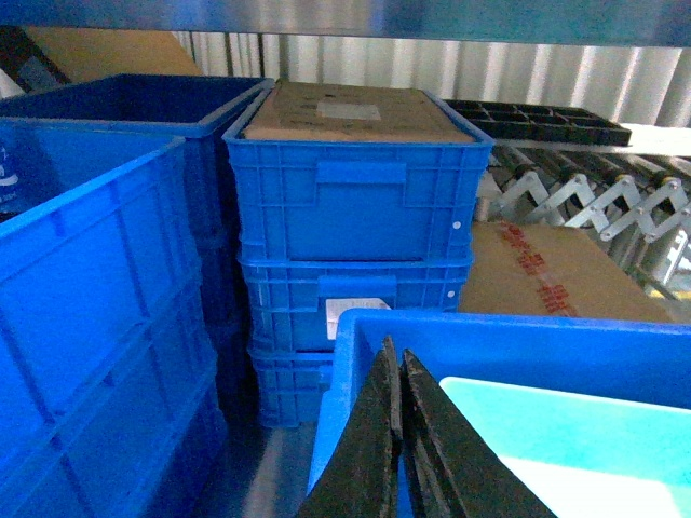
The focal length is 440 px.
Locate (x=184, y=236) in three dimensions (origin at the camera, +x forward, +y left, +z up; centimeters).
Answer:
(51.8, 20.3, 3.9)

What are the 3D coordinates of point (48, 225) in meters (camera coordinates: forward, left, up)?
(0.308, 0.217, 0.032)

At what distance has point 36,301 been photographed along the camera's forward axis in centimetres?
30.5

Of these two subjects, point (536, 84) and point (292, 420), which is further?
point (536, 84)

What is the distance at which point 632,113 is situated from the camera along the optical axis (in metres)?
1.503

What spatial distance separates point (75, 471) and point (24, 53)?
36.89 inches

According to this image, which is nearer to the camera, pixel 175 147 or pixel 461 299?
pixel 175 147

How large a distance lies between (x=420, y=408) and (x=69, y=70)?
1.189 metres

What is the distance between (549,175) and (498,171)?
0.390ft

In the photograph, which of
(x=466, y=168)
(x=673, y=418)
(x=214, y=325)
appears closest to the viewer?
(x=673, y=418)

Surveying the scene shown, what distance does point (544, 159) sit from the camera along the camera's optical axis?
1105 millimetres

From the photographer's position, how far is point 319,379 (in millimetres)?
676

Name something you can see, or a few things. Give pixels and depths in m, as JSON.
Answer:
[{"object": "big royal-blue plastic crate", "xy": [356, 356], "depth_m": 0.402}]

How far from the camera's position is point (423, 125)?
0.619m

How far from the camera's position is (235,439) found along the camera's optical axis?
70.9cm

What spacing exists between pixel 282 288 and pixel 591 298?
55.7cm

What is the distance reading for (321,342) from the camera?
25.31 inches

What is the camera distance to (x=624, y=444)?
45.7 cm
